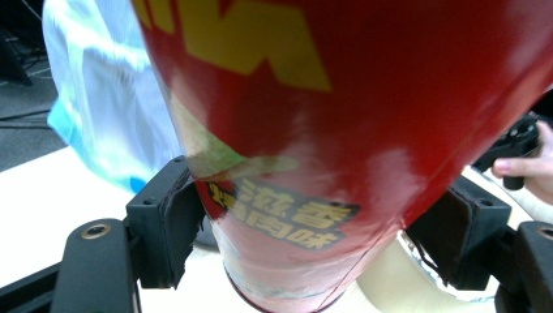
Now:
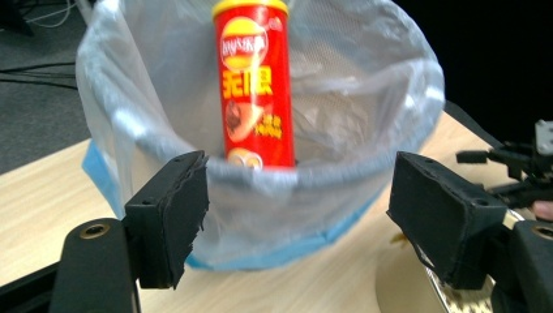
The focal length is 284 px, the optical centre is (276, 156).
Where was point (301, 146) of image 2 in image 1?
hidden
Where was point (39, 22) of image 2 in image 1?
[39, 75]
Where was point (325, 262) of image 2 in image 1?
hidden
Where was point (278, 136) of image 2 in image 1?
hidden
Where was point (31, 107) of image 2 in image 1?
[25, 150]
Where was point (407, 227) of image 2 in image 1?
on the gripper
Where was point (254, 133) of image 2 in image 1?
hidden
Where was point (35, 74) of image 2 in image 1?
[32, 120]
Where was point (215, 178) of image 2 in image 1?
moved
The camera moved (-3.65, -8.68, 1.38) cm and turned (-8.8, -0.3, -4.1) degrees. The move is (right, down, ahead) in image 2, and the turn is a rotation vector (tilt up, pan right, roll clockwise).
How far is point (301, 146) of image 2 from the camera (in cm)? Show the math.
Match in image 1: hidden, so can't triangulate
Depth ≈ 36.7 cm
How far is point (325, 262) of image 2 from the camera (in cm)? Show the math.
Match in image 1: hidden, so can't triangulate
Depth ≈ 37.9 cm
